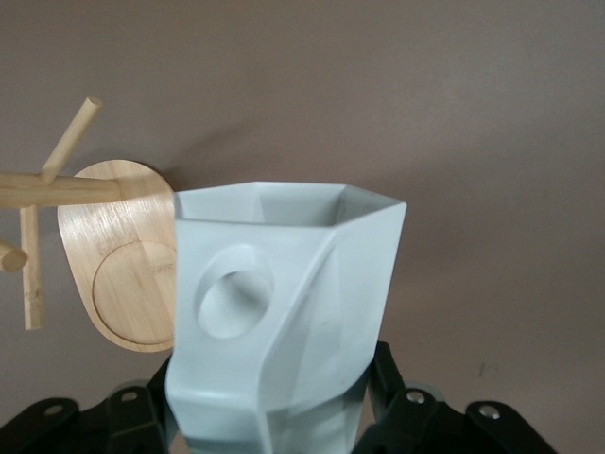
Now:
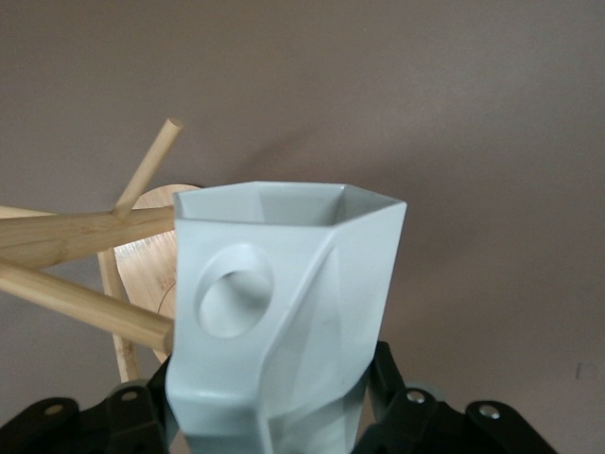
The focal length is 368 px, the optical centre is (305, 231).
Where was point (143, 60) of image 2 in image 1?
[101, 41]
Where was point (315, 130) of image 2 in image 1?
[257, 124]
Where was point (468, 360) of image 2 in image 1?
hidden
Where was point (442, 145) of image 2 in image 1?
[375, 149]
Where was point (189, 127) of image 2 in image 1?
[140, 109]
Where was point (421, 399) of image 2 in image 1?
on the gripper
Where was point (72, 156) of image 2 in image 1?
[26, 124]
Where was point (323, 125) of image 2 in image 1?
[265, 120]
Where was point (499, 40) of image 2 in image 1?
[435, 59]
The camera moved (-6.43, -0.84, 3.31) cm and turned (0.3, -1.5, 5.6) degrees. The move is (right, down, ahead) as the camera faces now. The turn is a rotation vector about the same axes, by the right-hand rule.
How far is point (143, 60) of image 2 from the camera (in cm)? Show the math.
Match in image 1: (101, 41)
Lens distortion: small
Without the rotation = (101, 41) rotated by (-0.3, 1.5, -5.6) degrees = (97, 66)
Shift in x = 97 − 143 = -46 px
Pixels from centre = 97 − 305 = -208 px
Depth = (focal length × move right − pixels from centre × move ahead) ÷ shift = (368 × (-6.43) − (-208) × 3.31) ÷ (-46) = (-2366.24 − (-688.48)) ÷ (-46) = -1677.76 ÷ (-46) = 36.5 cm
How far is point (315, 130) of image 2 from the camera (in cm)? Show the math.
Match in image 1: (257, 124)
Lens distortion: small
Without the rotation = (257, 124) rotated by (-0.3, 1.5, -5.6) degrees = (257, 131)
Shift in x = 257 − 315 = -58 px
Pixels from centre = 257 − 305 = -48 px
Depth = (focal length × move right − pixels from centre × move ahead) ÷ shift = (368 × (-6.43) − (-48) × 3.31) ÷ (-58) = (-2366.24 − (-158.88)) ÷ (-58) = -2207.36 ÷ (-58) = 38.1 cm
